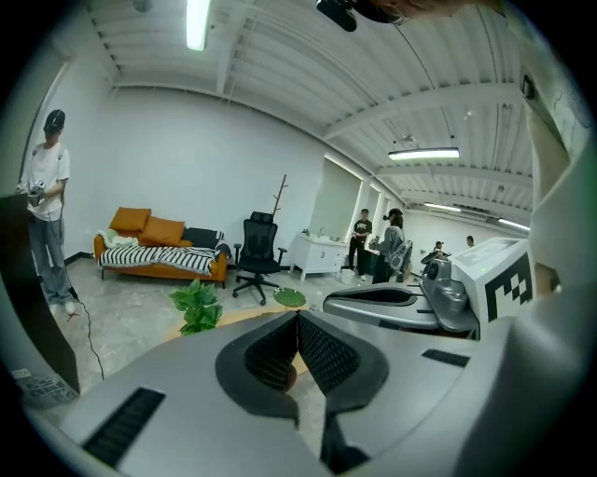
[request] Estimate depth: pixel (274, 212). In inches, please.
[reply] I'd estimate 87.9 inches.
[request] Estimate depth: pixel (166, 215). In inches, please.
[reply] I'd estimate 63.3 inches.
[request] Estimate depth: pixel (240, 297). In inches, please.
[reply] I'd estimate 64.4 inches.
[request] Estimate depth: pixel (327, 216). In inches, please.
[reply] I'd estimate 122.8 inches.
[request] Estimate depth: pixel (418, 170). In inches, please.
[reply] I'd estimate 94.4 inches.
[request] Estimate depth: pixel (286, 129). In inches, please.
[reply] I'd estimate 85.4 inches.
